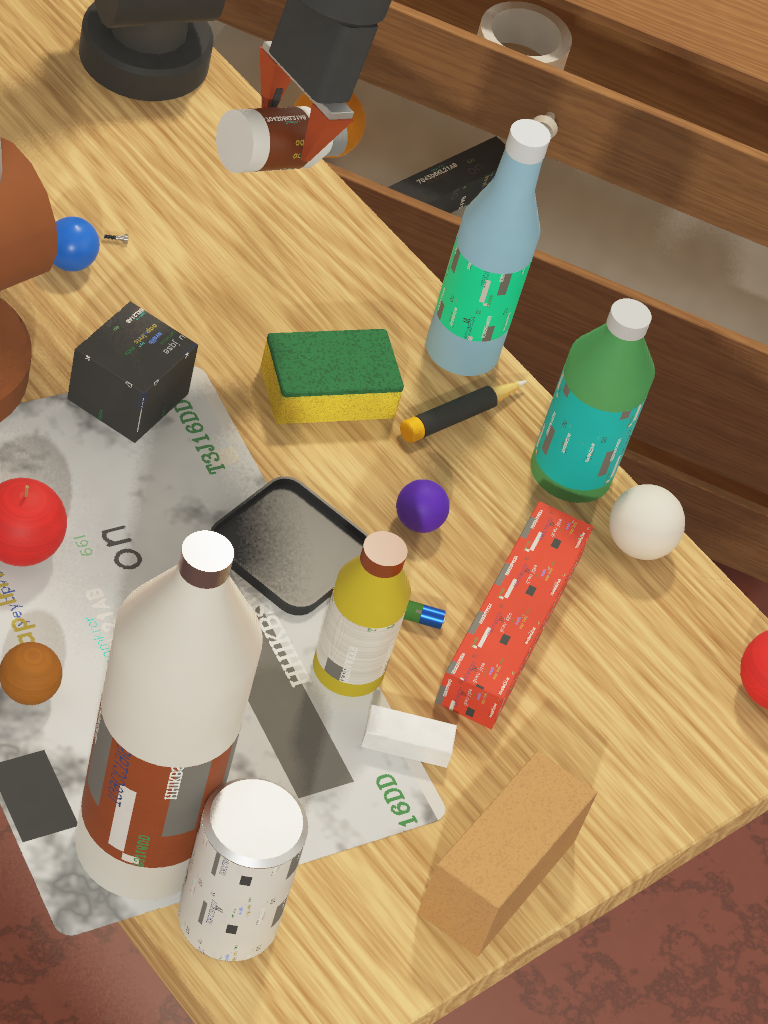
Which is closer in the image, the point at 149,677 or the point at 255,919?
the point at 149,677

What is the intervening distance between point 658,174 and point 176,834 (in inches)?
48.49

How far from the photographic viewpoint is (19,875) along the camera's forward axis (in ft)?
8.52

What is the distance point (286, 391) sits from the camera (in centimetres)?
194.9

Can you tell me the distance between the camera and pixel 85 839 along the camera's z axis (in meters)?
1.68

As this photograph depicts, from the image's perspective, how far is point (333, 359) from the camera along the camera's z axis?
198.0 cm

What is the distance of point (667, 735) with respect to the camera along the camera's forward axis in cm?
186.0

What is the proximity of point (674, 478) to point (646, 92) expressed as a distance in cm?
44.7

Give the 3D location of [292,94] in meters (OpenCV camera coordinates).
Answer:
(-0.101, -0.459, 2.858)

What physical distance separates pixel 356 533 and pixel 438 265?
808 millimetres

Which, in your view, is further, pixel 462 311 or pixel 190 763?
pixel 462 311

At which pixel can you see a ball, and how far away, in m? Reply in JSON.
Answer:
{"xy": [647, 522], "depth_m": 1.920}

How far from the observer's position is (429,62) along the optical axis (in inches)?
104.96

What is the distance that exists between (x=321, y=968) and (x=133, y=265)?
0.64 m

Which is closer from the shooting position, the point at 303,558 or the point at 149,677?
the point at 149,677

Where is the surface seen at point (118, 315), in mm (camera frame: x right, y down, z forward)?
(-198, -146, 1938)

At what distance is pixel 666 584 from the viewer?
195.0cm

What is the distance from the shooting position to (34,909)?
257.4 cm
